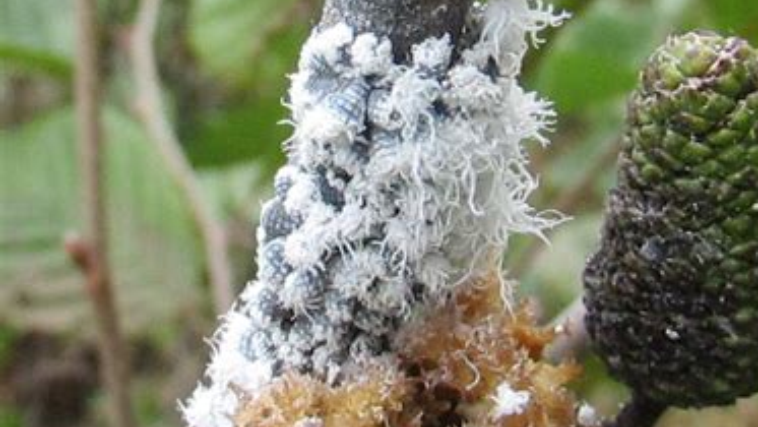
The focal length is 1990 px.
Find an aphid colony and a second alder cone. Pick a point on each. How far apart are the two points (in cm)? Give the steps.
Aphid colony: at (393, 173), depth ≈ 9.1 cm
Second alder cone: at (704, 228), depth ≈ 9.2 cm
Gap across the image ≈ 1.5 cm
Depth gap = 9.2 − 9.1 = 0.1 cm
Total distance = √(gap across the image² + depth gap²) = √(1.5² + 0.1²) = 1.5 cm
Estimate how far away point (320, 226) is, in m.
0.09
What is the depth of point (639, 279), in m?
0.09
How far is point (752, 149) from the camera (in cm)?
9.1
